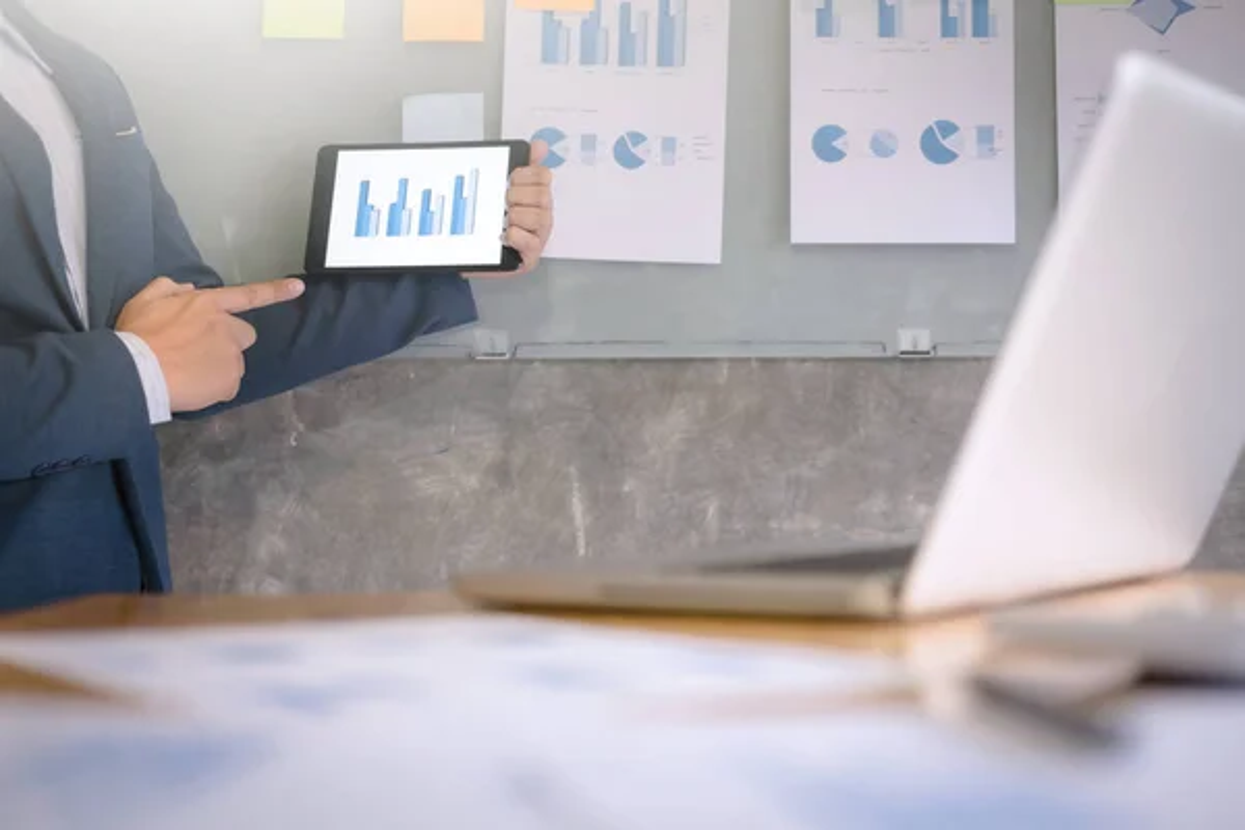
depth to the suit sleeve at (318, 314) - 1.9 metres
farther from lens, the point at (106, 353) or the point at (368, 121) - The point at (368, 121)
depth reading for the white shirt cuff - 1.7 metres
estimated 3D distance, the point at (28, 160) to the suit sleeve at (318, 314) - 0.3 metres
